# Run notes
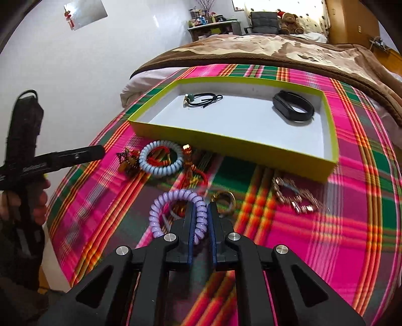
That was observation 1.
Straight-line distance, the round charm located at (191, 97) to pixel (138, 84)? 56.7 cm
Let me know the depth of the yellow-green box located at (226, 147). 15.4 cm
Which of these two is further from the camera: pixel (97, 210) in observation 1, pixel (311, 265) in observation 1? Pixel (97, 210) in observation 1
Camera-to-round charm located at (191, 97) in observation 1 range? 26.1 cm
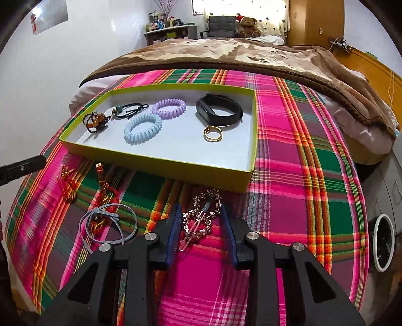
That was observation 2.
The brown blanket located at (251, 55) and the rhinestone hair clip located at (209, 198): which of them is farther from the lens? The brown blanket
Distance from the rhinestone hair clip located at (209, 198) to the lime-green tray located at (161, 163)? 5.1 cm
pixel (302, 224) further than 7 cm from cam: Yes
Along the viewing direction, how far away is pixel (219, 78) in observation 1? 24.5 cm
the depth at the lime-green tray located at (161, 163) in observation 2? 12.7 cm
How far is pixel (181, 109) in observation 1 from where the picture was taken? 25.7 cm
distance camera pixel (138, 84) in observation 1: 64.8 cm
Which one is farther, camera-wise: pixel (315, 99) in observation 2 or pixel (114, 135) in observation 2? Pixel (315, 99) in observation 2
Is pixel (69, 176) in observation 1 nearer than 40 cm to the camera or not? Yes
